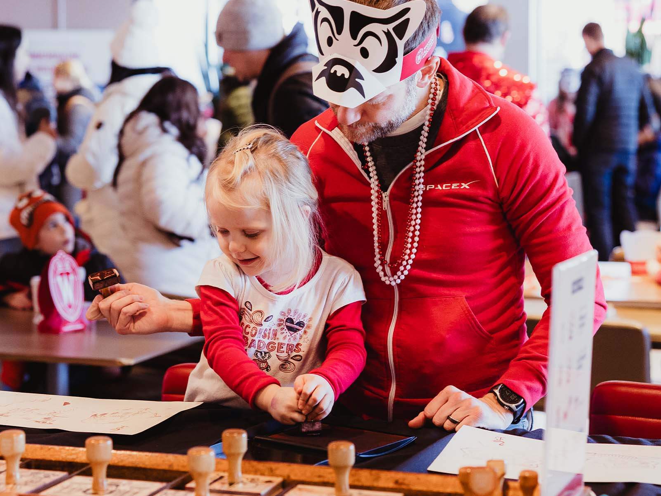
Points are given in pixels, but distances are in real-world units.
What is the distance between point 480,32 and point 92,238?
1.90 meters

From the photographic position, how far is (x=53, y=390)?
10.1 feet

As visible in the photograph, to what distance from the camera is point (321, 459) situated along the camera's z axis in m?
1.28

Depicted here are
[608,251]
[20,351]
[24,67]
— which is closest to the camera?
[20,351]

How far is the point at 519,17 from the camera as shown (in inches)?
388

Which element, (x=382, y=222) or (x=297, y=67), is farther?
(x=297, y=67)

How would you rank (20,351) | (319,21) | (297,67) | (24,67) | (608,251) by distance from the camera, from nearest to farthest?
(319,21)
(20,351)
(297,67)
(24,67)
(608,251)

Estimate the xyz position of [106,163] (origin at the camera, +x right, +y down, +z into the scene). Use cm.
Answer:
(-97, -36, 398)

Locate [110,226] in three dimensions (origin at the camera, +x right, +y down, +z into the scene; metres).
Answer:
(-0.93, -0.09, 3.89)

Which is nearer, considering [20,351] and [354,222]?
[354,222]

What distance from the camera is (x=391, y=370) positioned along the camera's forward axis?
1.73 metres

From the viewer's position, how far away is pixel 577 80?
32.2 ft

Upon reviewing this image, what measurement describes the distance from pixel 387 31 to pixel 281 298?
502mm

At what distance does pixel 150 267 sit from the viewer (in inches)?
147

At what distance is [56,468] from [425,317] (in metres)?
0.74

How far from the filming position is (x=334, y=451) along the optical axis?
3.57 ft

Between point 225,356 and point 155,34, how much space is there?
279 centimetres

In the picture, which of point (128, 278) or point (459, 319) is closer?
point (459, 319)

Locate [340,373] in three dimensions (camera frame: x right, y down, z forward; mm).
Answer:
(16, 210, 1576)

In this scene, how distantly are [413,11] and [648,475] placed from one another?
79 centimetres

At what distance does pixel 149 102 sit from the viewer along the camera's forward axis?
3.66 meters

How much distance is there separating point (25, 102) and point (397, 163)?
5444 mm

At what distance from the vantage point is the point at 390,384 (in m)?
1.74
